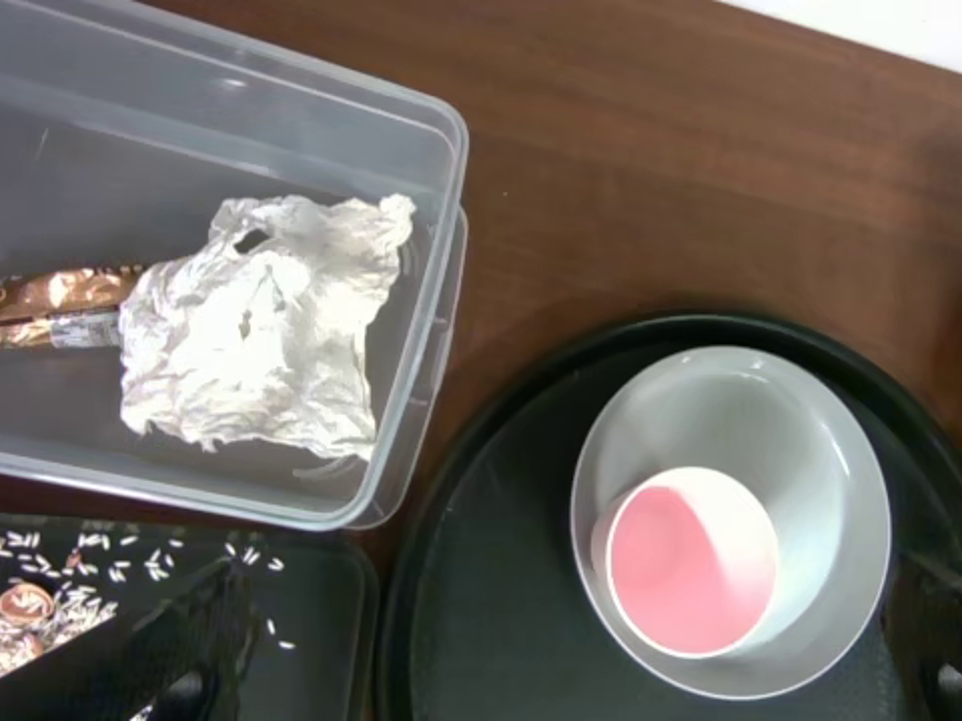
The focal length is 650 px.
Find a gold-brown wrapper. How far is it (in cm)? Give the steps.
Position in the image: (55, 309)
Edge pixels: (36, 277), (39, 345)
Apparent span = √((39 − 36)² + (345 − 277)²) = 68 px
Real span ≈ 3.1 cm
Depth = focal length × real span ÷ apparent span = 650 × 3.1 ÷ 68 = 29.6 cm
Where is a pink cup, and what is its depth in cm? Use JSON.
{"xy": [682, 537], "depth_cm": 33.3}
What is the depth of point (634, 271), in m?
0.40
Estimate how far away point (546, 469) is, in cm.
35.7
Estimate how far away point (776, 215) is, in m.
0.43
